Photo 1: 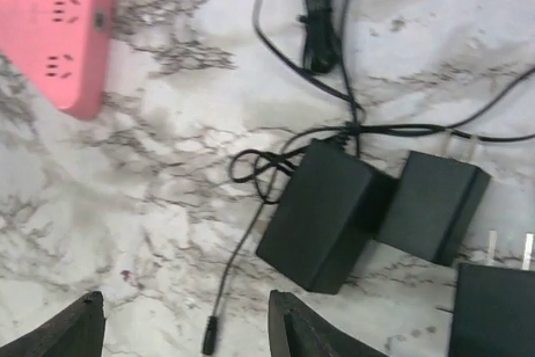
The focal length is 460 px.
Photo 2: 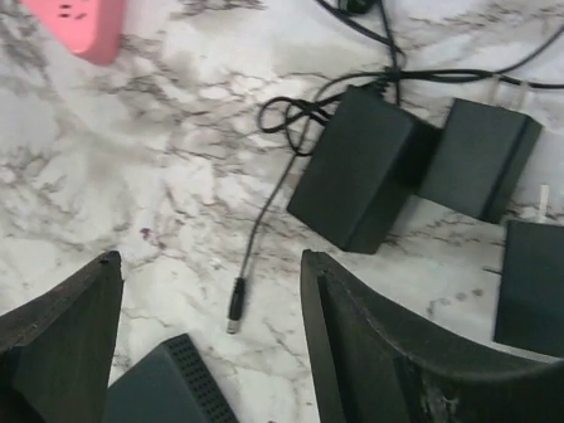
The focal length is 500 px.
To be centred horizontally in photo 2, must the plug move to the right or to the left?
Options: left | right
left

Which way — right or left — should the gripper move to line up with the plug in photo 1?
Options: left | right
right

